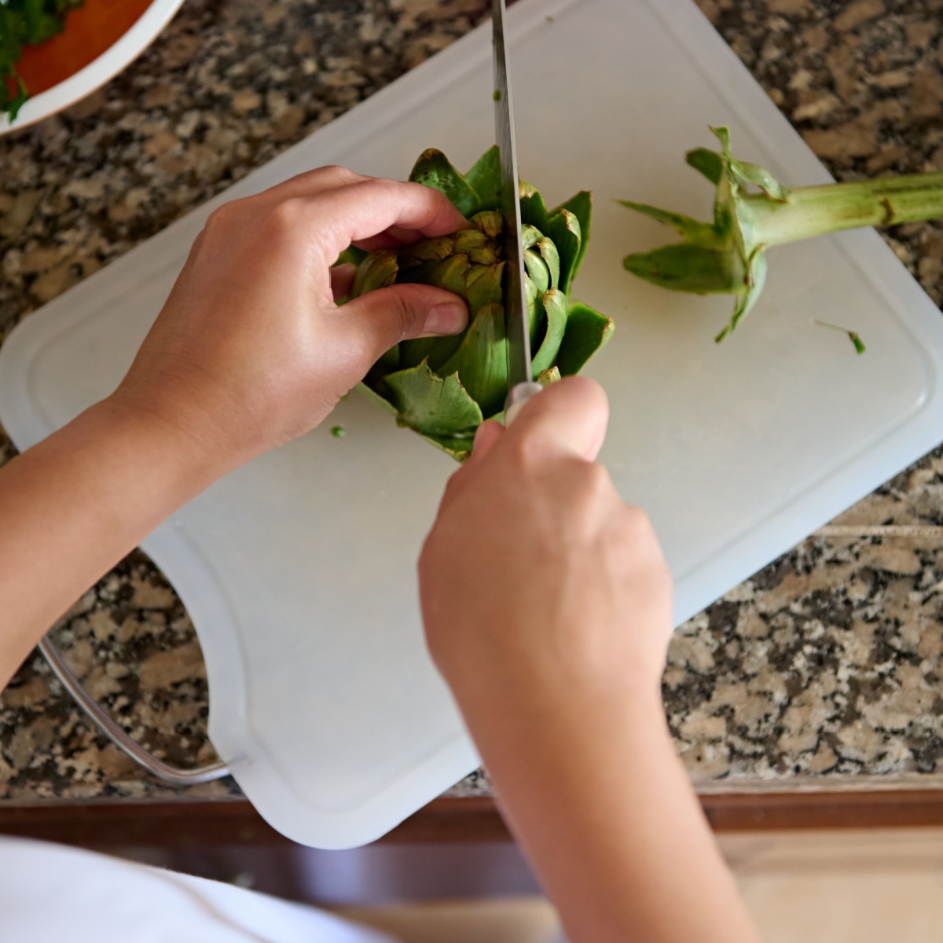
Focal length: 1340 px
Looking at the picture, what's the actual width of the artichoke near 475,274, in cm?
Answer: It's about 9.3 cm across.
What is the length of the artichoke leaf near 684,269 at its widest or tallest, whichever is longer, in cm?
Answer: Around 4.7 cm long.
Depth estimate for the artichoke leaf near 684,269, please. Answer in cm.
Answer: I'd say 55.8 cm.
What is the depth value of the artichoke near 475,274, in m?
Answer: Maybe 0.487 m.
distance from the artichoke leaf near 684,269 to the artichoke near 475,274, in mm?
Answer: Close to 113 mm.
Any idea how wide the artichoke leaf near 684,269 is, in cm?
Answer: About 2.0 cm, judging by the image.
